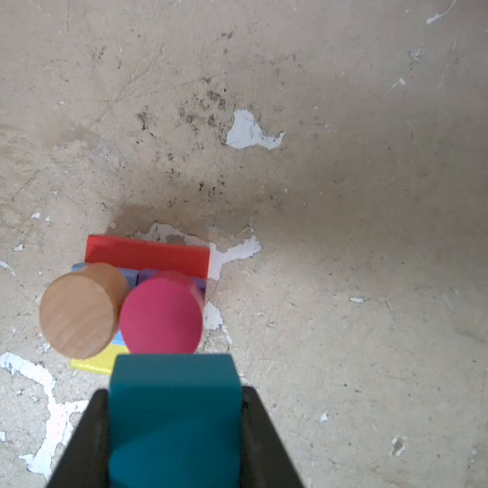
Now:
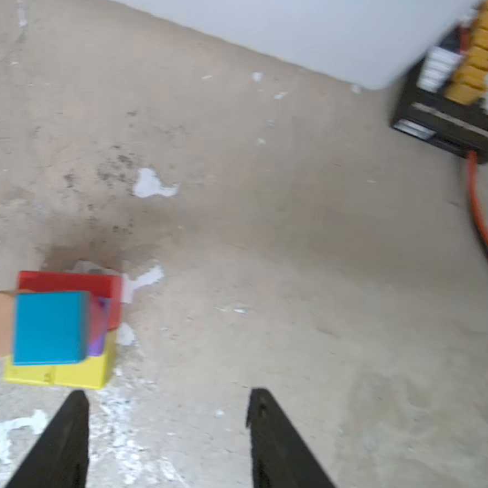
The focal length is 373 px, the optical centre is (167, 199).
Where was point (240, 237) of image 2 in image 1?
[363, 208]
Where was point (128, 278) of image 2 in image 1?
[216, 249]
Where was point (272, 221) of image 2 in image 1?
[408, 190]
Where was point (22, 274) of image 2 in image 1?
[90, 240]
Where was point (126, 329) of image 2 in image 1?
[212, 310]
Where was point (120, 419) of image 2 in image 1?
hidden
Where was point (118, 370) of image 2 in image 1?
hidden
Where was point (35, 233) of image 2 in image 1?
[100, 185]
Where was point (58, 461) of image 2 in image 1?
on the gripper
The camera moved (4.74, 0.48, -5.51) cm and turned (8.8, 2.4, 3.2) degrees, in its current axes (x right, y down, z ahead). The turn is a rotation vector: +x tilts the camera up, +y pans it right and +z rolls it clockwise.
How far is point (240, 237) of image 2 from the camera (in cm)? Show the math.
Same point in image 1: (363, 208)
Lens distortion: small
With the camera's turn undone = (363, 208) rotated by (-8.8, -2.4, -3.2) degrees = (348, 255)
Disparity in x = 348 - 240 = 108 px
Pixels from centre = 348 - 167 = 181 px
Depth = (focal length * move right - pixels from centre * move ahead) / disparity = (373 * 4.74 - 181 * (-5.51)) / 108 = (1768.02 - (-997.31)) / 108 = 2765.33 / 108 = 25.6 cm
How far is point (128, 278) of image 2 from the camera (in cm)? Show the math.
Same point in image 1: (216, 249)
Lens distortion: small, but non-square pixels can throw off triangulation
Estimated depth ≈ 25.5 cm
